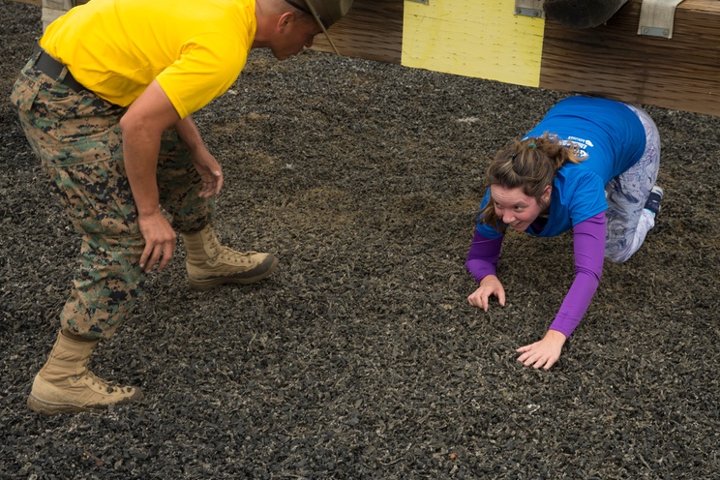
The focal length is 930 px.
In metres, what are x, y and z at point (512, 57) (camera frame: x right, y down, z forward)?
(0.64, -0.77, 3.92)

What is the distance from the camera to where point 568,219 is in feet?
12.3

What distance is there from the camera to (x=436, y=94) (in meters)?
6.65

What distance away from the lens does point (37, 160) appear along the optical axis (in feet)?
17.2

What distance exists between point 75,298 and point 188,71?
36.0 inches

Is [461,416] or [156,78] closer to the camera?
[156,78]

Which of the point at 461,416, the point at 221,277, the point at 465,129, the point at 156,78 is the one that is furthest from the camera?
the point at 465,129

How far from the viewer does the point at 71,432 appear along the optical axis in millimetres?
3090

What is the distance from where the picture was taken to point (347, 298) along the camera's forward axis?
155 inches

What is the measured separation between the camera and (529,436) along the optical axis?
10.2 feet

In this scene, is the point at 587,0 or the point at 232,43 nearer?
the point at 232,43

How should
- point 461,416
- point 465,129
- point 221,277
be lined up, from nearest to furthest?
point 461,416 < point 221,277 < point 465,129

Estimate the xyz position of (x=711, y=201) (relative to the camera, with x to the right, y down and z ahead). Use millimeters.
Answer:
(1906, -207, 4996)

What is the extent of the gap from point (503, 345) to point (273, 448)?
1.05 metres

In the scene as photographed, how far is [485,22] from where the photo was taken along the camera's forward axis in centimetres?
390

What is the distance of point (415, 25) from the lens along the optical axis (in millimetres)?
4051

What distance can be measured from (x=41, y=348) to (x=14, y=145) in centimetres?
226

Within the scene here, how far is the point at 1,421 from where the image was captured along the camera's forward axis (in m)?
3.14

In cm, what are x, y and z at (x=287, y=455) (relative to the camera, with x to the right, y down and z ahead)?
(-23, 69, 301)

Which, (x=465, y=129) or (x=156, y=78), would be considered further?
(x=465, y=129)

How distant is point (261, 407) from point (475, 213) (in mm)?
1918

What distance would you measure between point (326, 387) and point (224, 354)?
0.44m

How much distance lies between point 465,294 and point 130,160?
1.73 meters
